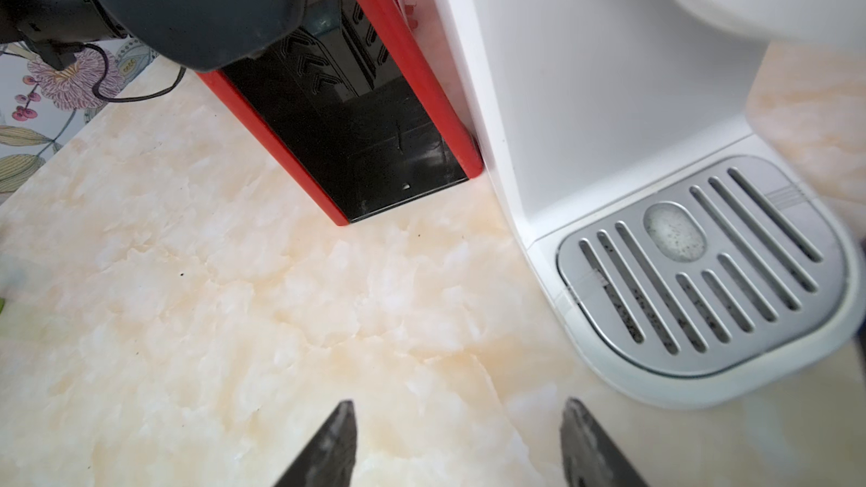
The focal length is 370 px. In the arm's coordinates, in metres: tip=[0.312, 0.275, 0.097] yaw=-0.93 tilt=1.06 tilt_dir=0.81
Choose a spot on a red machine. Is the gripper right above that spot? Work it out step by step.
Red machine: pixel (354, 147)
Where the gripper would land: (515, 445)
Error right in the picture ≈ -0.094 m
Error up in the picture ≈ 0.168 m
Picture right, in the arm's axes = (cos(yaw), sin(yaw)) = (cos(-0.93), sin(-0.93)) = (0.598, -0.802)
Picture up, in the arm's axes = (-sin(yaw), cos(yaw)) = (0.802, 0.598)
Move = error right × picture right + error up × picture up = -0.094 × (0.598, -0.802) + 0.168 × (0.802, 0.598) = (0.079, 0.176) m
Target = tip + move = (0.312, 0.275) + (0.079, 0.176) = (0.391, 0.451) m
Length of the move = √(0.079² + 0.176²) = 0.193 m
Lined up (within 0.02 m)? 0.193 ≥ 0.02, so no
